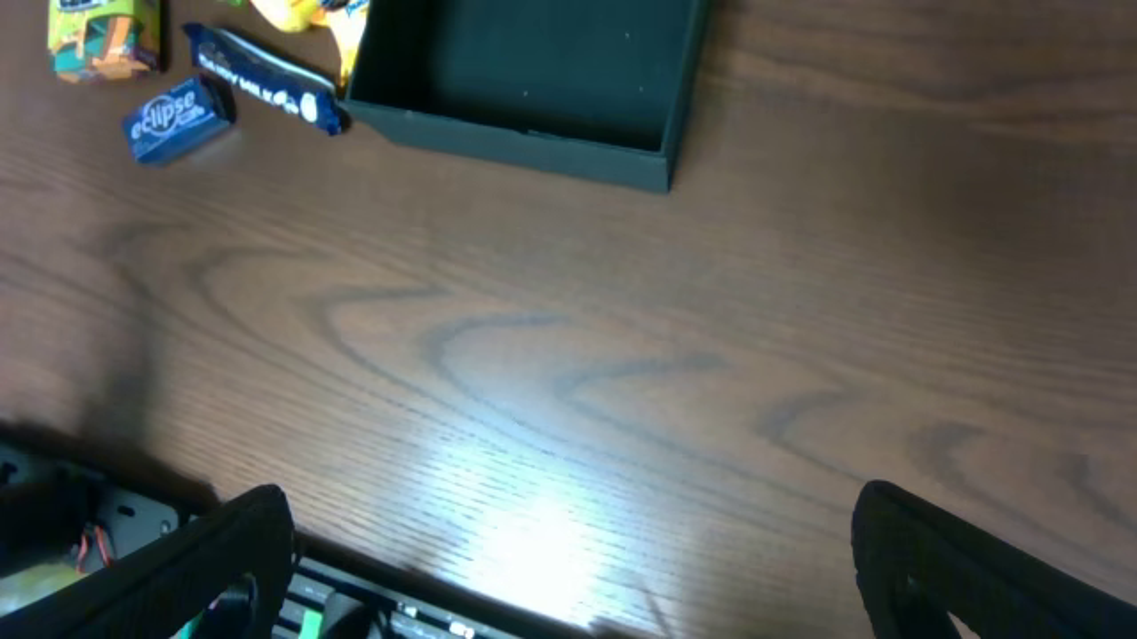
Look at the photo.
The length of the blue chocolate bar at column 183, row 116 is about 82 millimeters.
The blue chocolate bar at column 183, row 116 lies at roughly 431 millimeters from the camera.
